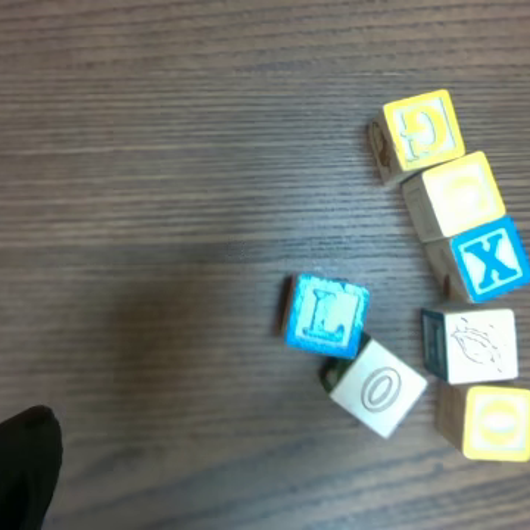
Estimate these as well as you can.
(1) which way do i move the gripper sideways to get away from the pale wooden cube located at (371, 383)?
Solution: left
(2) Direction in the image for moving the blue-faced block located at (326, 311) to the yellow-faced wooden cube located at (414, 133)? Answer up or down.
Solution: up
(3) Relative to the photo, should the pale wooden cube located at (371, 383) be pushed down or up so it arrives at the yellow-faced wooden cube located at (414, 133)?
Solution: up
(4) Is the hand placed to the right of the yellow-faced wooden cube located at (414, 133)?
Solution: nope
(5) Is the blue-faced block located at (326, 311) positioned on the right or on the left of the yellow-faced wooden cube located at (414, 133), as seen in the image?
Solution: left
